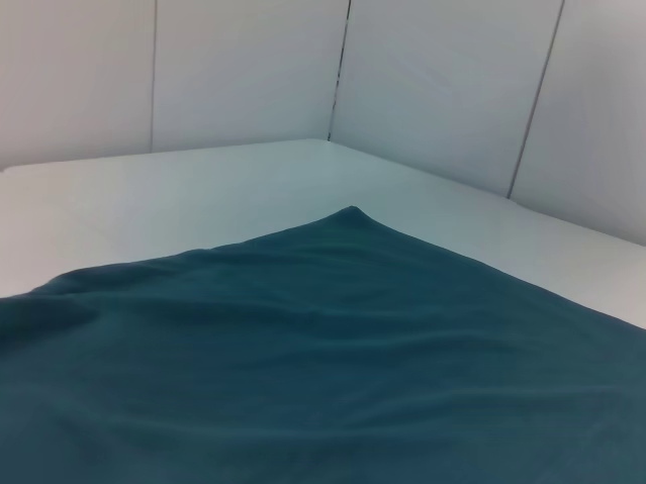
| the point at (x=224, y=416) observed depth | 14 in |
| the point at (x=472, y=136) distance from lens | 39 in |
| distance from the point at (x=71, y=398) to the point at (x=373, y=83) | 34 in |
